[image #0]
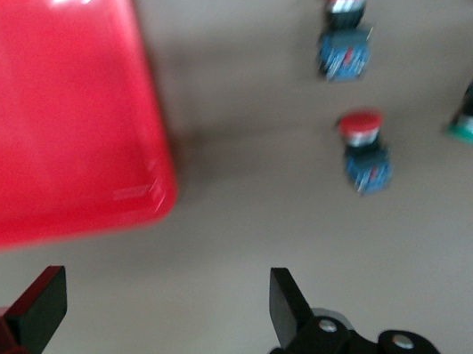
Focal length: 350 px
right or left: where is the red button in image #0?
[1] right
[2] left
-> 1
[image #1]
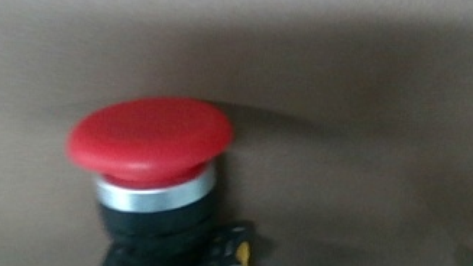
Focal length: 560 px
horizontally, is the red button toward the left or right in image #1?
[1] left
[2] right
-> 1
